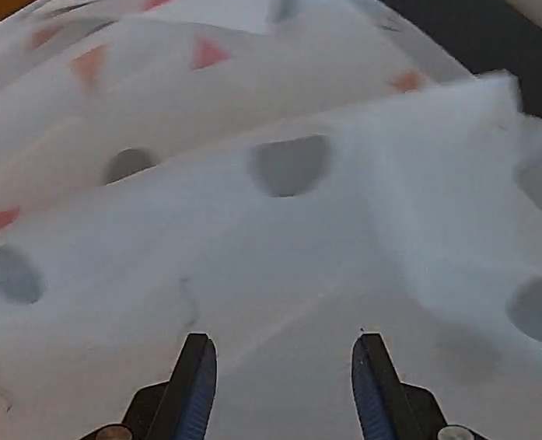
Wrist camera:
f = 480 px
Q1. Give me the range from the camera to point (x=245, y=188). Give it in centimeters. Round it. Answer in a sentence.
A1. Along the camera's viewing axis, point (x=245, y=188) is 18 centimeters out.

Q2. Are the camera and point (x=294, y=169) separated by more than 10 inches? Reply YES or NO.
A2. NO

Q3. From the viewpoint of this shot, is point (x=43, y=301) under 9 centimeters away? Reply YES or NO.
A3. NO

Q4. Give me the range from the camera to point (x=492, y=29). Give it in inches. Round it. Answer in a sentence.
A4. Relative to the camera, point (x=492, y=29) sits at a depth of 11 inches.

